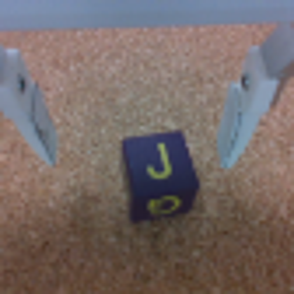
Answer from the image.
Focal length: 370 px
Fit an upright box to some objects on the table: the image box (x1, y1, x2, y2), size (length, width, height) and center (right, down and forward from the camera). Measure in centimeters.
- dark purple letter cube: [122, 133, 200, 220], [3.5, 3.5, 3.5], [0.6, 1.8, 20.3] cm

